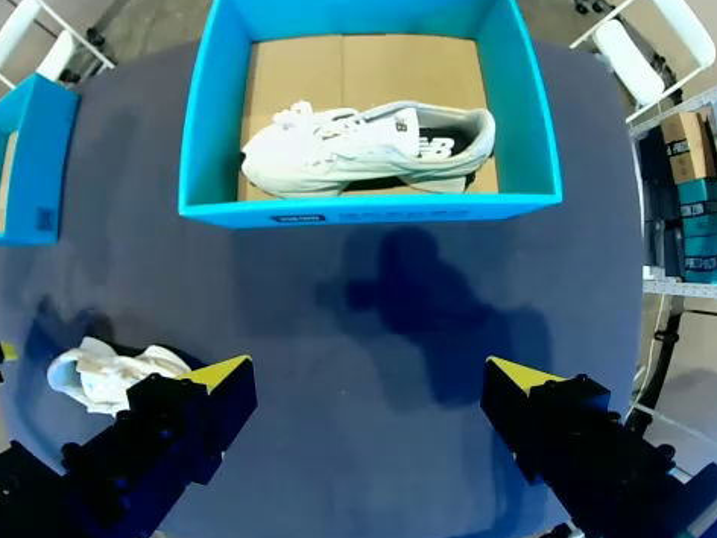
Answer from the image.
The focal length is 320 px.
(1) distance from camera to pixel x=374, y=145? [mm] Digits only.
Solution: 291
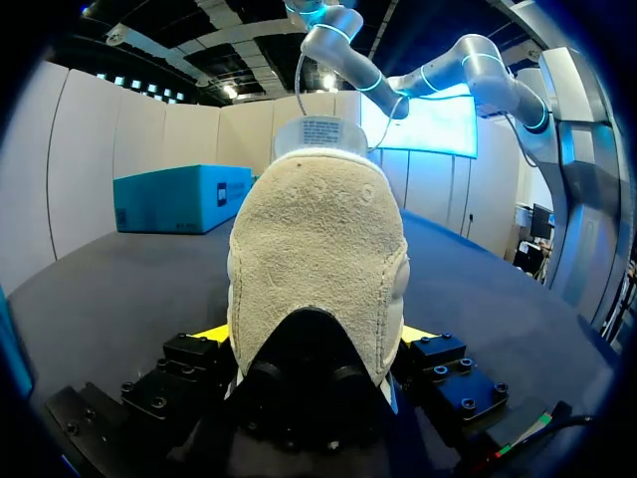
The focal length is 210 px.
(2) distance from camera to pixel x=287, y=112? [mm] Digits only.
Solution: 2056
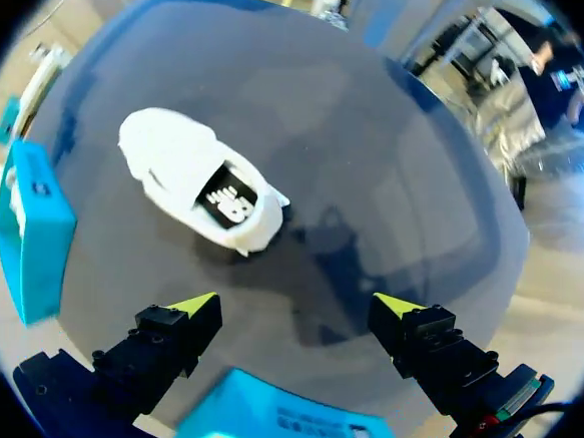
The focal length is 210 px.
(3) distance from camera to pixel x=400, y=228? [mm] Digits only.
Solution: 298
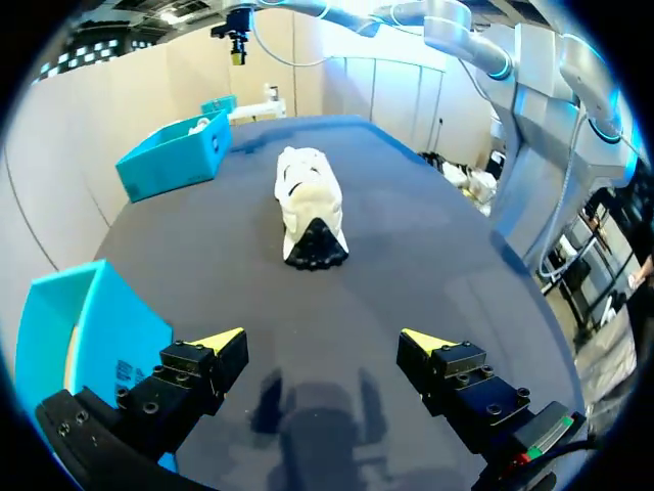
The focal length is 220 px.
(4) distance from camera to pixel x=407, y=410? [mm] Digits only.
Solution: 171
